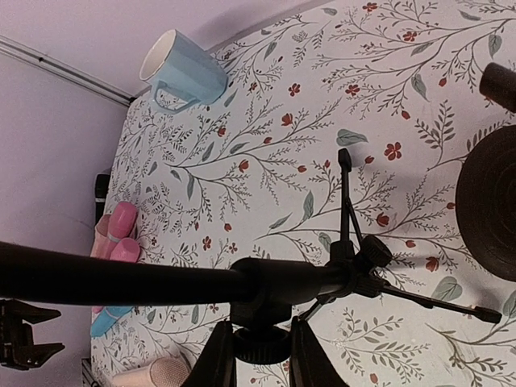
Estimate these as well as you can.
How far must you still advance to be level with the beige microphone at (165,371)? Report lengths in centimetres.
9.1 centimetres

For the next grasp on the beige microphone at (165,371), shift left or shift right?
left

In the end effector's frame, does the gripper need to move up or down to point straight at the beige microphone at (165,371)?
down

